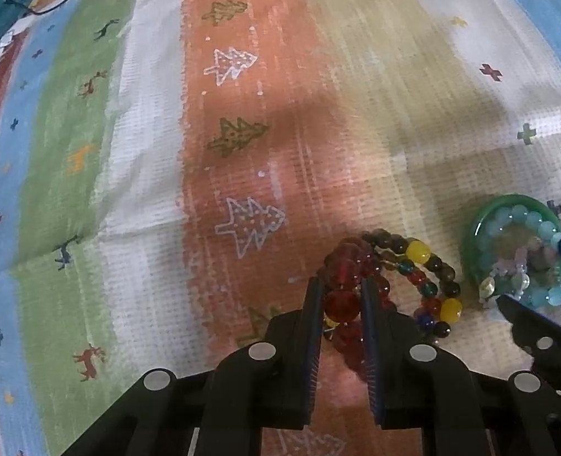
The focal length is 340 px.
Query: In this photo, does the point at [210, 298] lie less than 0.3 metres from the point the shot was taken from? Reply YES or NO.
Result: YES
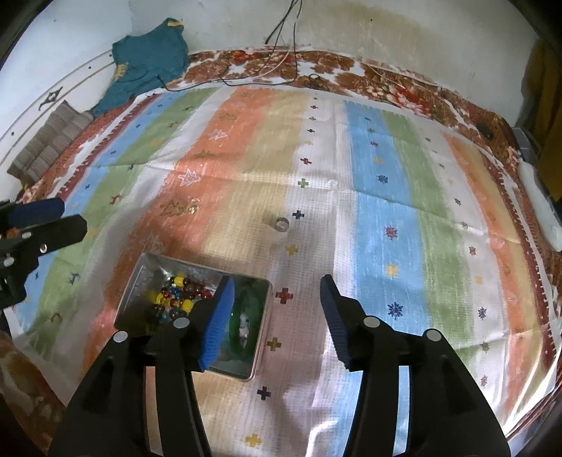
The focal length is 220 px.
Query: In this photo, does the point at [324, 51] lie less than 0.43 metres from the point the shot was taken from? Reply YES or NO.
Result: NO
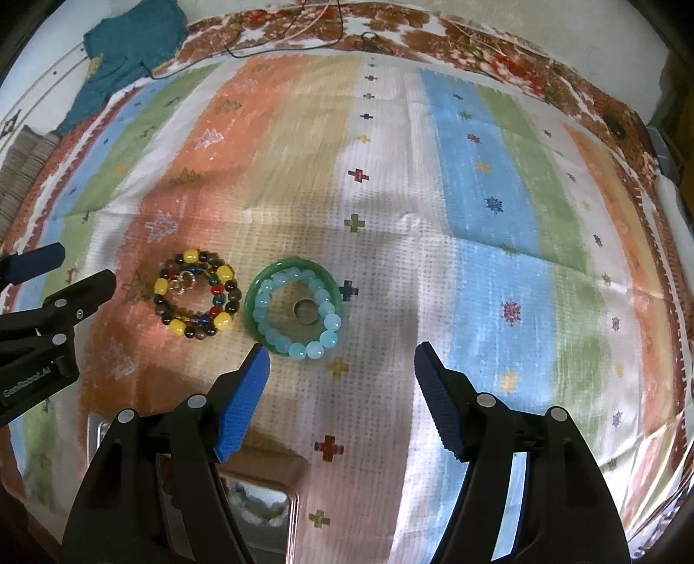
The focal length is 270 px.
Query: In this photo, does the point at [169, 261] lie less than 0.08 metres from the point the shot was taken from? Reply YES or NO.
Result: NO
